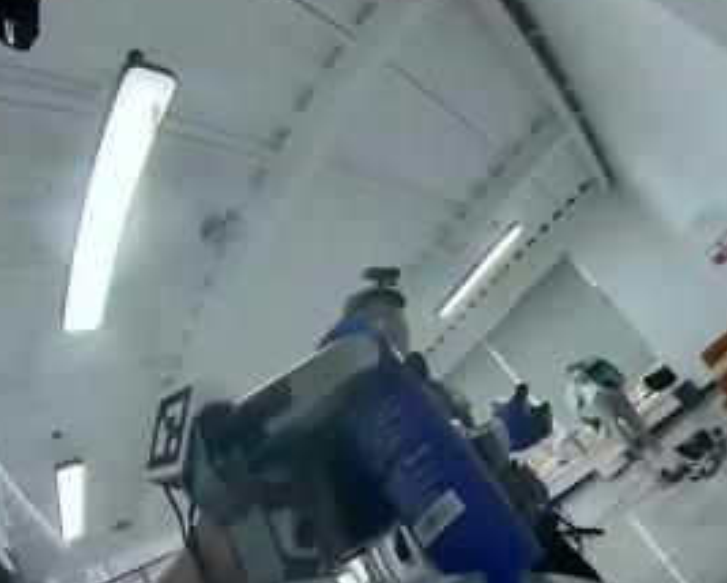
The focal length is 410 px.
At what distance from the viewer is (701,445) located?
2159mm

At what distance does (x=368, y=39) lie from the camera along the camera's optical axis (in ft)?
6.18

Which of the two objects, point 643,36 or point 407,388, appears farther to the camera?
point 643,36

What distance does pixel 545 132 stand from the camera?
3.11m

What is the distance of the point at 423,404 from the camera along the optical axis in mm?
201

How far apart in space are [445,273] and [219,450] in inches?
145.06

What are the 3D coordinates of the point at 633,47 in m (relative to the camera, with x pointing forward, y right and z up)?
(1.291, 0.942, 0.998)

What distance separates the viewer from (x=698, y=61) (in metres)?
0.95

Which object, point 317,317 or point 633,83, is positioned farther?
point 317,317

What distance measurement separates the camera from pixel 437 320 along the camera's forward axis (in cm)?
395.3

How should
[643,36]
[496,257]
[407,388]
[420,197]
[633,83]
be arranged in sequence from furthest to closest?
[496,257] → [420,197] → [633,83] → [643,36] → [407,388]

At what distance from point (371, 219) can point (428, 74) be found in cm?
108.4

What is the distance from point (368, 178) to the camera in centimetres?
274.5

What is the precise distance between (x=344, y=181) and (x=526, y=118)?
1.54 meters

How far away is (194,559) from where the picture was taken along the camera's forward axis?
24.2 centimetres

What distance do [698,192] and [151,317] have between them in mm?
3298

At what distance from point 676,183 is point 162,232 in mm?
3002

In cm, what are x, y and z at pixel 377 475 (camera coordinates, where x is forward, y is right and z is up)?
(19.7, 0.4, -9.1)

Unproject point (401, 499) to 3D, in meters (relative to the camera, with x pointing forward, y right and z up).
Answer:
(0.180, 0.014, -0.097)

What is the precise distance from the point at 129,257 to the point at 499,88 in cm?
242.7

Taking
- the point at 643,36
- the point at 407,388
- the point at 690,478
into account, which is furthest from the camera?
the point at 690,478

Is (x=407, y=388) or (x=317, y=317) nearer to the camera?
(x=407, y=388)

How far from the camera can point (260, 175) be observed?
230.5 cm
